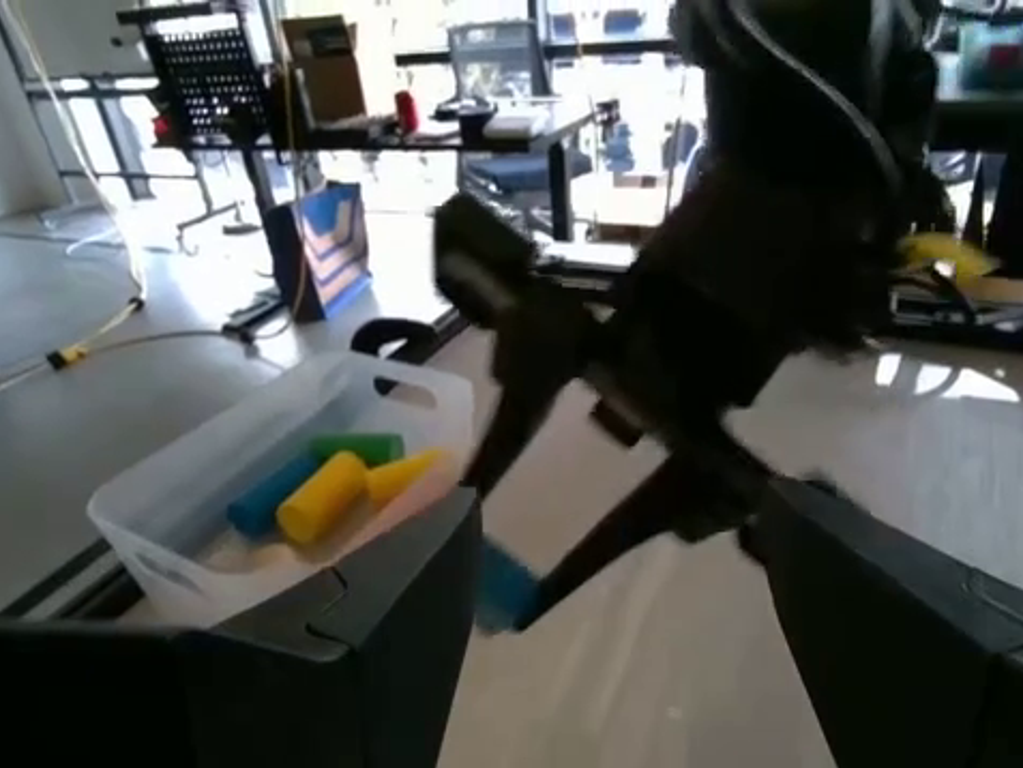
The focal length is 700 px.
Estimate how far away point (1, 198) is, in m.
4.38
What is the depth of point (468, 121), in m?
2.06
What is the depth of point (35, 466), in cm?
211.7
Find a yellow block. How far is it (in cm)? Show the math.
Position in the image: (324, 496)
Edge pixels: (287, 536), (361, 461)
Size in pixels = sqrt((361 - 287)^2 + (536 - 461)^2) = 105 px
True size ≈ 6.4 cm
Depth = focal length * true size / size in pixels = 700 * 6.4 / 105 = 42.7 cm
